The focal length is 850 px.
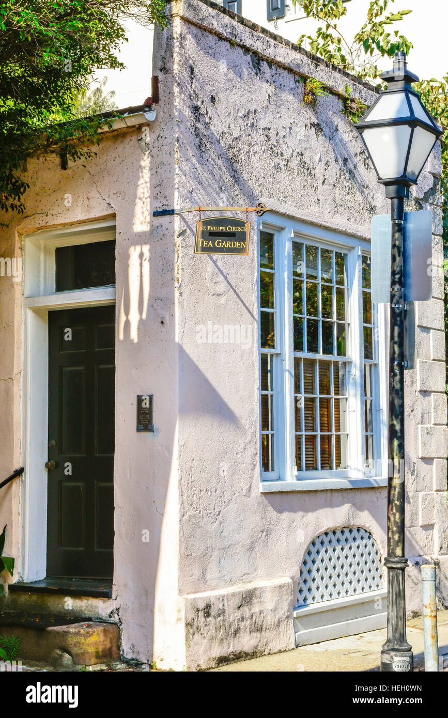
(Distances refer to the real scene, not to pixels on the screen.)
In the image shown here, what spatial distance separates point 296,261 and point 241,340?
51.8 inches

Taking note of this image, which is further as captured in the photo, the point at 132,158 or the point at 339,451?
the point at 339,451

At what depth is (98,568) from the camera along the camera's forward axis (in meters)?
7.33

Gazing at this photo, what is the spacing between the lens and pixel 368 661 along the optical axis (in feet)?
22.5

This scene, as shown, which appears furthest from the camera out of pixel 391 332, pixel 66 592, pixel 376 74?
pixel 376 74

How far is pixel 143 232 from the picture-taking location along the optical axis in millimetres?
6918

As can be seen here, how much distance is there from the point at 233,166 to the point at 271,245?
2.90 feet

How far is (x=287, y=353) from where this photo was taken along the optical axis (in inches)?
307

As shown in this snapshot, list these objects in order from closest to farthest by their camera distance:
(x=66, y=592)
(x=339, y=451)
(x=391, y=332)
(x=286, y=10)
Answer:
(x=391, y=332) → (x=66, y=592) → (x=339, y=451) → (x=286, y=10)

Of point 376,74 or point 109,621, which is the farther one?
point 376,74

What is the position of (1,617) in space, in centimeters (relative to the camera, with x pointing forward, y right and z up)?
(708, -185, -214)

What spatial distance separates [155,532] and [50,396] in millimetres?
1832

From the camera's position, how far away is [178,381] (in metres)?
6.63

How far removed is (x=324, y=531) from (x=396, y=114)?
389cm

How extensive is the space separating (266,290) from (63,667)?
361 cm

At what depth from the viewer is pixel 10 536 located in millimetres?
7406

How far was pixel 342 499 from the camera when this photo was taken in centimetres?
825

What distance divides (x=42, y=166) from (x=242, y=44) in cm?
207

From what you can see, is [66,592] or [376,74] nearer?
[66,592]

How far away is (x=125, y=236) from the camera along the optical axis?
7027 millimetres

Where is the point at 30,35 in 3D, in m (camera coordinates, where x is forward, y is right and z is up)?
(6.24, -1.41, 2.36)

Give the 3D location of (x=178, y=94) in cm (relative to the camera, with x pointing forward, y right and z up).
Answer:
(689, -37, 213)

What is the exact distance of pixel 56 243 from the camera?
7.77 metres
